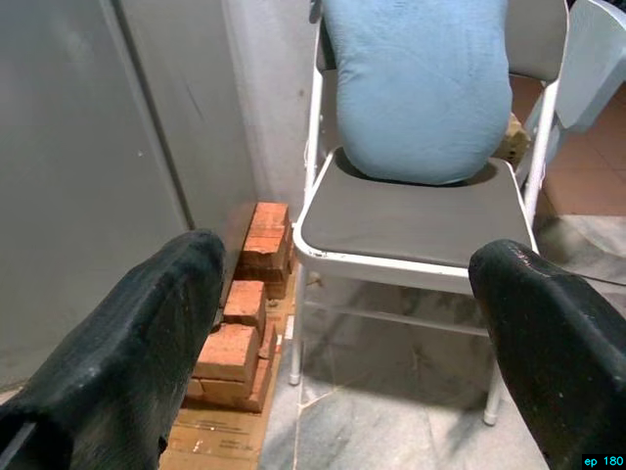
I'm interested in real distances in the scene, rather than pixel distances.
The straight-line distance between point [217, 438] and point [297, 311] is 31 cm.
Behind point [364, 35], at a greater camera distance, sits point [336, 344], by 28 cm.
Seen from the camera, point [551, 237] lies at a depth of 120 cm.
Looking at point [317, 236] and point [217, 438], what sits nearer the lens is point [317, 236].
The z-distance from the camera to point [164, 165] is 56 cm.
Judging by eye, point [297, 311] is 86 cm from the camera.
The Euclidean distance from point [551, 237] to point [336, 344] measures 76 cm.
